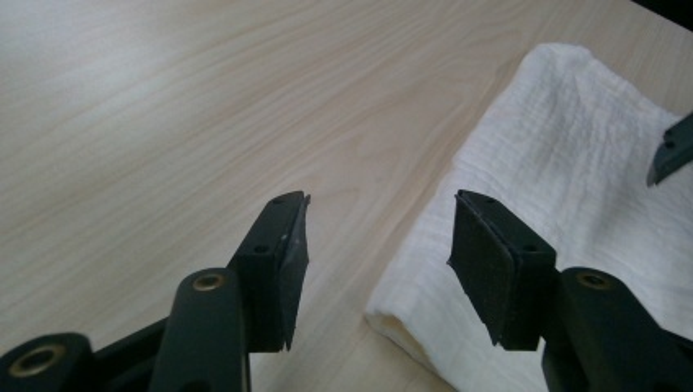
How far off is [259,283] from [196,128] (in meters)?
0.142

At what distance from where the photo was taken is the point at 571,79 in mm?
281

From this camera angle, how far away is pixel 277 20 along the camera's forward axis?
0.251 metres

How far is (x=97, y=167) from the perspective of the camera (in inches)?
6.47

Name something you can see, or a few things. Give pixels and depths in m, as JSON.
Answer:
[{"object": "towel", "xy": [574, 164], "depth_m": 0.228}]

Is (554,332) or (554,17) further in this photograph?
(554,17)

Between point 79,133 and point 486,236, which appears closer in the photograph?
point 486,236

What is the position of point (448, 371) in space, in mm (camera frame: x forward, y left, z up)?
(145, -43, -72)

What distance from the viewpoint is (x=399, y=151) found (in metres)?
0.206

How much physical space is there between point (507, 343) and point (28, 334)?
15.7 centimetres

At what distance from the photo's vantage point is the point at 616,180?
22.7 cm

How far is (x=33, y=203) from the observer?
15.0 centimetres

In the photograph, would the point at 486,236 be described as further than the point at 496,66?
No

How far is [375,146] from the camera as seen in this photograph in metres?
0.204

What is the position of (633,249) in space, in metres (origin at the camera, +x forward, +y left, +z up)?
(0.199, -0.163, -0.030)

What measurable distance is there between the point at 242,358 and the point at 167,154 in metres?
0.151

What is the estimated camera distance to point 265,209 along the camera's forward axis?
92 mm

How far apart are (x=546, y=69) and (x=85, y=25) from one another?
325 millimetres
